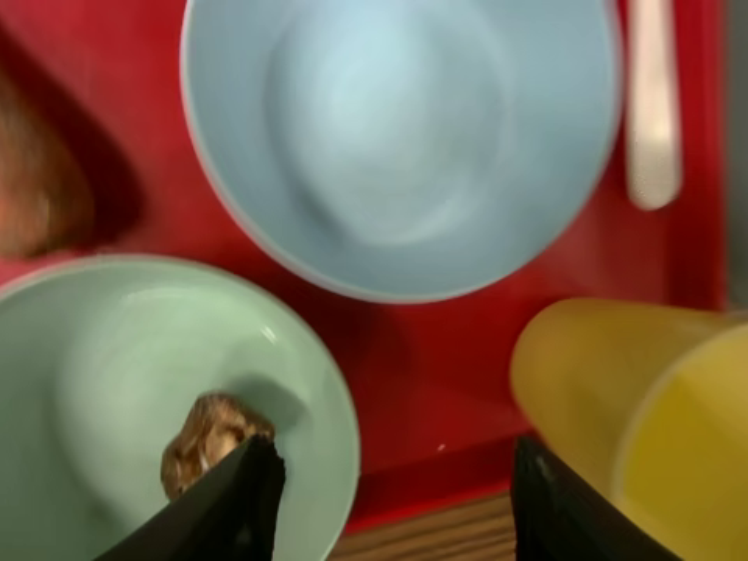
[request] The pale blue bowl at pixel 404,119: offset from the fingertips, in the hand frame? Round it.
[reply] About 0 centimeters right, 4 centimeters up and 12 centimeters forward.
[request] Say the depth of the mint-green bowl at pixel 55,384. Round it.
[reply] Close to 16 centimeters.
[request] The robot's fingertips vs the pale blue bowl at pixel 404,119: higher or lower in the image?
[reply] The robot's fingertips are lower in the image.
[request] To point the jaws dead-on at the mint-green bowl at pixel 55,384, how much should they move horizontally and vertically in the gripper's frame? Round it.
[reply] The alignment correction needed for the mint-green bowl at pixel 55,384 in gripper coordinates is 11 centimeters left and 3 centimeters down.
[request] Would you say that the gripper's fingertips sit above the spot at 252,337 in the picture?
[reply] No.
